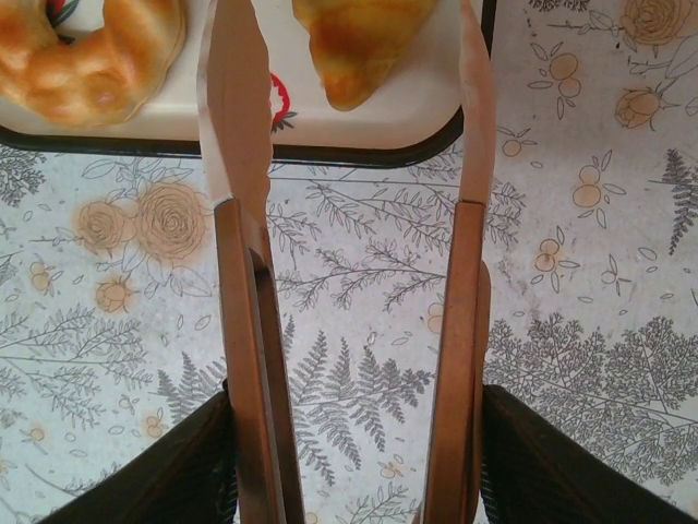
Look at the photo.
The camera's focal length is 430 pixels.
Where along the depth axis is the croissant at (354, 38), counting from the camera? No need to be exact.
17 cm
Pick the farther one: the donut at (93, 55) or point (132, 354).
point (132, 354)
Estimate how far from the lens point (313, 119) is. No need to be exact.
21 cm
